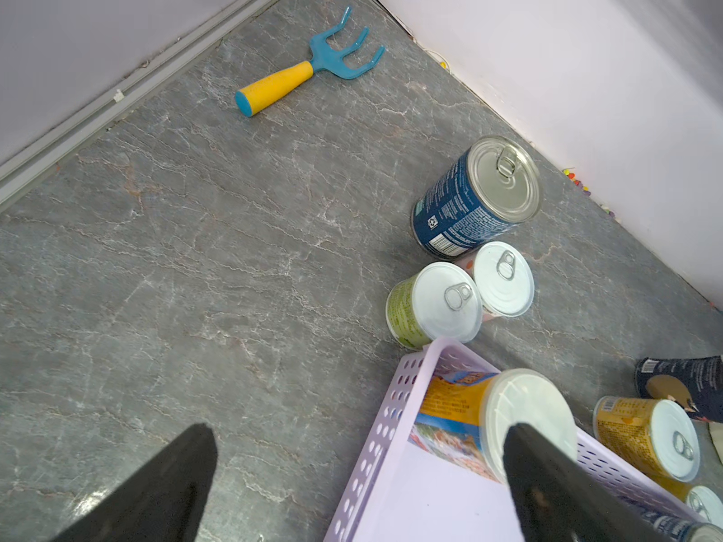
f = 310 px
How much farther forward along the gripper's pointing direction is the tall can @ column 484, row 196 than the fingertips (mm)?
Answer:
205 millimeters.
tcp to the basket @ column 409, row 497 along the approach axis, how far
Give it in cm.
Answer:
10.2 centimeters.
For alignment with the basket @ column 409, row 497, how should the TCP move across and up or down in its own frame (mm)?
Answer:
Right 52 millimeters; down 223 millimeters.
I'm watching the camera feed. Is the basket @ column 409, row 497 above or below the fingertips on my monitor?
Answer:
Below.
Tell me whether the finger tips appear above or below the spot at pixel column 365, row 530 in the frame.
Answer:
Above.
